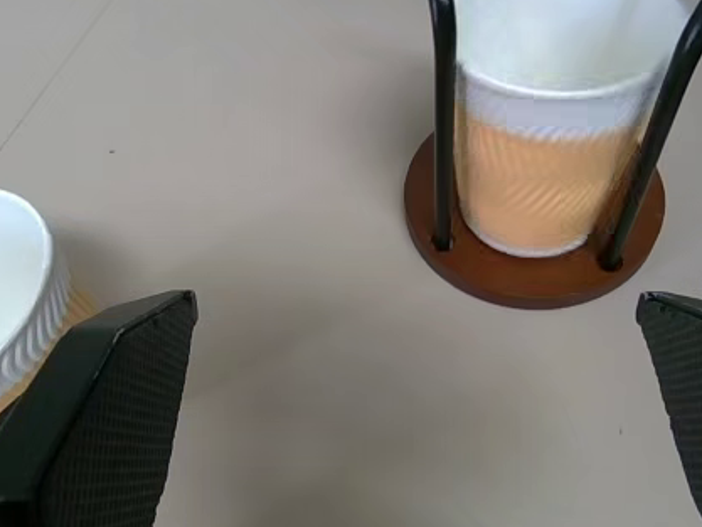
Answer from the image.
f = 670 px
depth from camera for the spot at pixel 388,455
Report lengths in centimetres. No need to be exact. Just the number.
Answer: 23
I need to know: is the spot at pixel 625,236 nearer the camera than the spot at pixel 564,118 is?
Answer: No
Quick one: depth of the spot at pixel 91,105? Report lengths in centimetres. No need to be exact. Just the number.
Answer: 35
